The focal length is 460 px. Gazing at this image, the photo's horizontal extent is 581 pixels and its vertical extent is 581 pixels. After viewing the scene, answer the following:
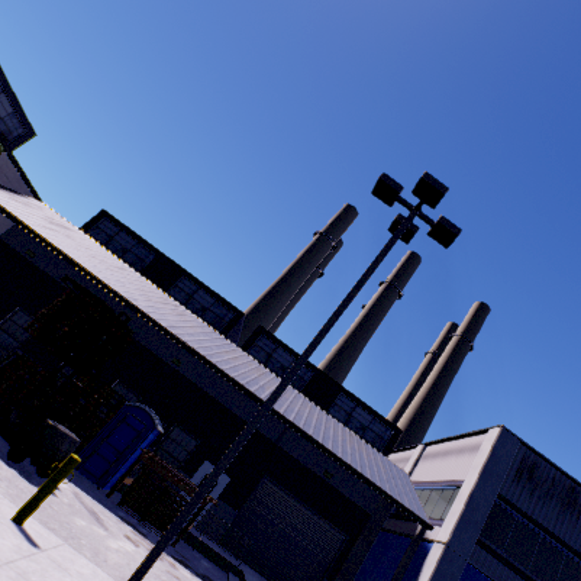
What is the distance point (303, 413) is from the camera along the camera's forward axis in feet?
67.8

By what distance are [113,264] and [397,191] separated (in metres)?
16.9

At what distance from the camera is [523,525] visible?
16.3 meters

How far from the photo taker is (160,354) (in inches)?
967

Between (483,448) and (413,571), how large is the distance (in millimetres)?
5372

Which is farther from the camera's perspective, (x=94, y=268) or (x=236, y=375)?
(x=94, y=268)

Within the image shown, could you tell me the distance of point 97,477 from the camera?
55.7 ft

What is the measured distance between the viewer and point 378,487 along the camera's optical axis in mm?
17323

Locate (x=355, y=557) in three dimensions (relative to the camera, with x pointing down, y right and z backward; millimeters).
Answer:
(12817, 3209, -21603)

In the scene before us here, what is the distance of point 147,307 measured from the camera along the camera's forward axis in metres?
20.0

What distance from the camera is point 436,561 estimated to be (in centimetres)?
1531

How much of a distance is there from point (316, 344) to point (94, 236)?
24116 millimetres

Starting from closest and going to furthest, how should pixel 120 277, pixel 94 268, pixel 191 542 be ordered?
pixel 191 542 → pixel 94 268 → pixel 120 277

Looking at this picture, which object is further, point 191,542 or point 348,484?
point 348,484

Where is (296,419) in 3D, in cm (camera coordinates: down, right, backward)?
(528, 35, -1881)

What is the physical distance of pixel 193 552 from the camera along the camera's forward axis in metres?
17.8

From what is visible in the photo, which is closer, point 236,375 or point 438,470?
point 236,375

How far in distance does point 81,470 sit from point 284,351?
13648mm

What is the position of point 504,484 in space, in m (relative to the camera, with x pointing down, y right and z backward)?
(7.57, 8.34, -16.74)

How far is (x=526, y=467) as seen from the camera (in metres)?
17.1

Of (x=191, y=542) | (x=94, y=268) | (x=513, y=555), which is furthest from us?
(x=94, y=268)

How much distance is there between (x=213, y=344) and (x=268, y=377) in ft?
10.7

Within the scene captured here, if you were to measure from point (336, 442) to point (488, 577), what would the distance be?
7.53 m
